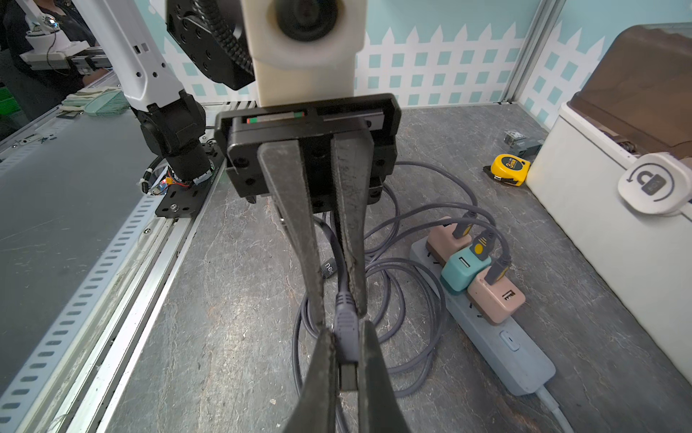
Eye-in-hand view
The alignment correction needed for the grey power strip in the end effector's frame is 0.17 m to the right and 0.14 m down.
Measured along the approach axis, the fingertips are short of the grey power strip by 0.09 m.
